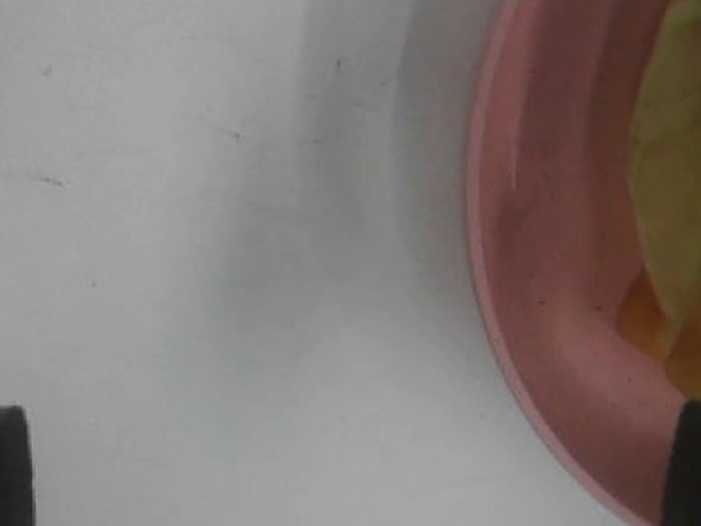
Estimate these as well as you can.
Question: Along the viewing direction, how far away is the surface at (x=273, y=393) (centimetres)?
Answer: It's roughly 23.0 centimetres from the lens.

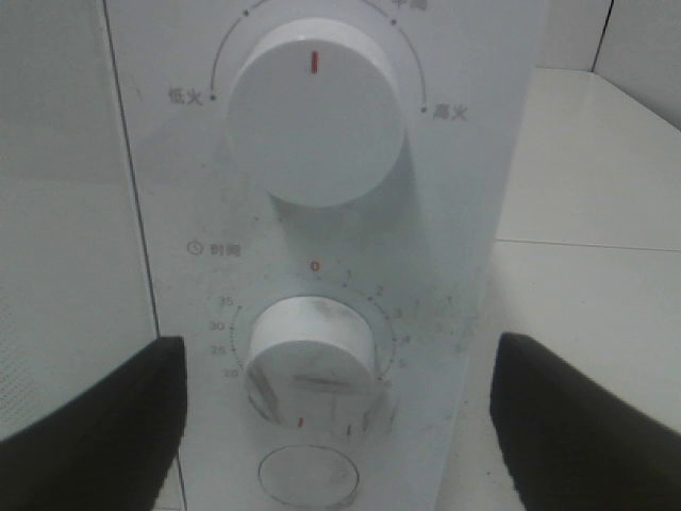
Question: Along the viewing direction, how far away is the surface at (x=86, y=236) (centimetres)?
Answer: It's roughly 14.5 centimetres from the lens.

